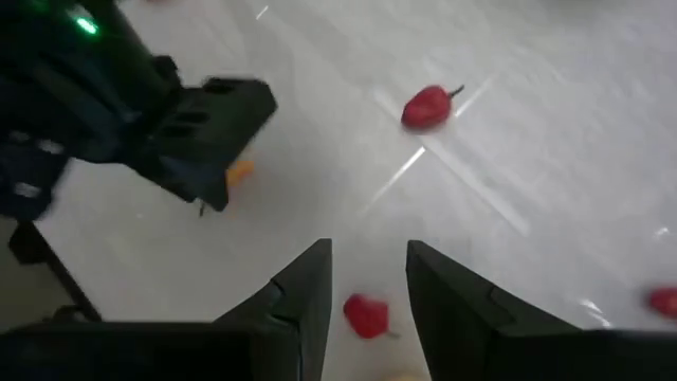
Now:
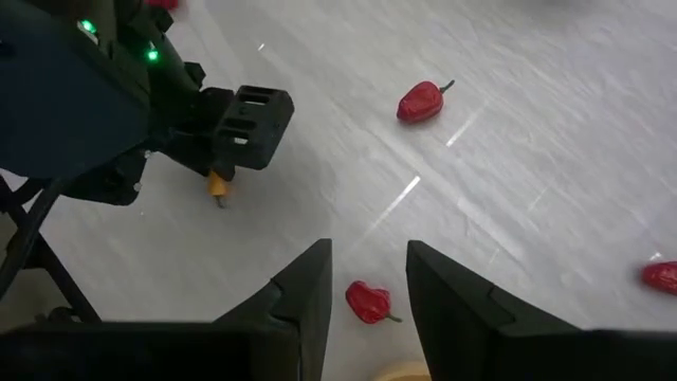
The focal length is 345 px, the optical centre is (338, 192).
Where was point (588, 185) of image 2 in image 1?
[601, 202]
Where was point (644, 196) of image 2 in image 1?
[660, 216]
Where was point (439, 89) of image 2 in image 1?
[448, 94]
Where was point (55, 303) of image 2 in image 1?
[60, 302]
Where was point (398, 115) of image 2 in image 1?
[402, 120]
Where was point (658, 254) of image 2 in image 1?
[668, 278]
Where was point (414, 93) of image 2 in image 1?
[420, 98]
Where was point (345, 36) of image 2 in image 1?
[348, 27]
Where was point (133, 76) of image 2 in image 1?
moved
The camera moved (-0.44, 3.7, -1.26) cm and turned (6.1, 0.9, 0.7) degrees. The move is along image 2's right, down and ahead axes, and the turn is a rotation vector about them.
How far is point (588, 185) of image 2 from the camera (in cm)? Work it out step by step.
Match in image 1: (601, 202)
Lens distortion: small
Corrected for the turn = (601, 202) rotated by (-6.1, -0.9, -0.7) degrees = (595, 235)
Parallax in y = 235 - 185 = 50 px
Pixels from centre = 235 - 192 = 43 px
Depth = (focal length · move down - pixels from centre · move ahead) / parallax = (345 · 3.7 - 43 · (-1.26)) / 50 = (1276.5 - (-54.18)) / 50 = 1330.68 / 50 = 26.6 cm
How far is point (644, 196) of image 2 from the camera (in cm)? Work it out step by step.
Match in image 1: (660, 216)
Lens distortion: small
Corrected for the turn = (660, 216) rotated by (-6.1, -0.9, -0.7) degrees = (654, 249)
Parallax in y = 249 - 196 = 53 px
Pixels from centre = 249 - 192 = 57 px
Depth = (focal length · move down - pixels from centre · move ahead) / parallax = (345 · 3.7 - 57 · (-1.26)) / 53 = (1276.5 - (-71.82)) / 53 = 1348.32 / 53 = 25.4 cm
